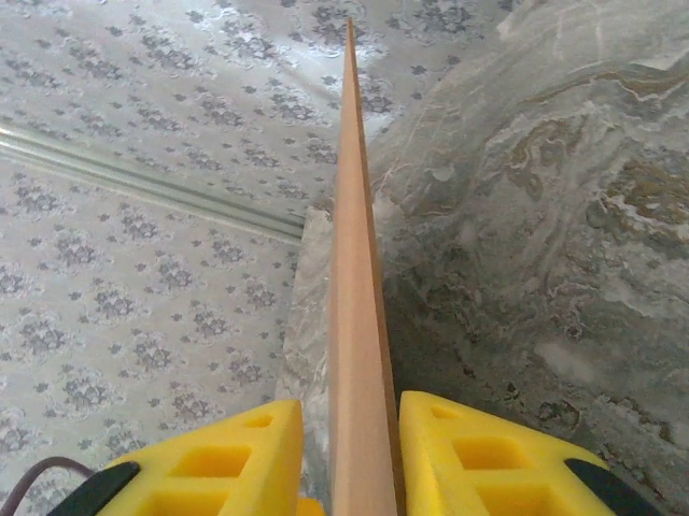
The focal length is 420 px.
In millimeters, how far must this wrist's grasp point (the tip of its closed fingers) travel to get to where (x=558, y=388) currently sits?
142

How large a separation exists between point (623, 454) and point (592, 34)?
215mm

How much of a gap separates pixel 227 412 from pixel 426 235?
41.6 cm

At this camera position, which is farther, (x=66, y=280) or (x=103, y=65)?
(x=66, y=280)

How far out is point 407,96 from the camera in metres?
0.417

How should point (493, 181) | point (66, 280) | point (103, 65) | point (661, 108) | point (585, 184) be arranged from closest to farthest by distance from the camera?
point (661, 108) < point (585, 184) < point (493, 181) < point (103, 65) < point (66, 280)

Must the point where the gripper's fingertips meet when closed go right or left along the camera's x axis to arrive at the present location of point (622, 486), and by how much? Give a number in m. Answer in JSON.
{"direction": "right", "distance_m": 0.037}

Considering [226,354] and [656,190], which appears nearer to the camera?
[656,190]

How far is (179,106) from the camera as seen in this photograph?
476mm

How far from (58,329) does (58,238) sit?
122 millimetres

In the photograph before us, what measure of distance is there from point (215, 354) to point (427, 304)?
1.314 ft

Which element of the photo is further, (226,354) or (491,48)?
(226,354)

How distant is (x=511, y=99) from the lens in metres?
0.280

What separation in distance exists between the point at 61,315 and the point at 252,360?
0.254 metres

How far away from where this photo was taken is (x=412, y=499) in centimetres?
7.3

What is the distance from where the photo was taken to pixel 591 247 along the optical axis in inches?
7.78

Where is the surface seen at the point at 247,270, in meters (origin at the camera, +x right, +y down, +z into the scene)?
(-0.154, 0.019, 0.658)

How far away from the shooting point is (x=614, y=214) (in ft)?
0.628

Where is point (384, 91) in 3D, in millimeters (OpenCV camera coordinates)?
(39, -165, 415)

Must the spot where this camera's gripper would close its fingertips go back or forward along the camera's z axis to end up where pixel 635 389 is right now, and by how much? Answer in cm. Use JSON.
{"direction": "forward", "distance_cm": 7.1}

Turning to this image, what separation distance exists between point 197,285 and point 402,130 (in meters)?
0.378

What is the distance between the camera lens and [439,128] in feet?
1.162

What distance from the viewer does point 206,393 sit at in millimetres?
581

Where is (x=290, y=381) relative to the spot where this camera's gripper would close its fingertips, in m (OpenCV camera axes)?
(-0.070, 0.116, 0.425)

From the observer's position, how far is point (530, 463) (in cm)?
6.3

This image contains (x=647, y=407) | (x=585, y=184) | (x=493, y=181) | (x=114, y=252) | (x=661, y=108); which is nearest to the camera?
(x=647, y=407)

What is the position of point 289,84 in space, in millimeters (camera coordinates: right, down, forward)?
(-57, -176, 422)
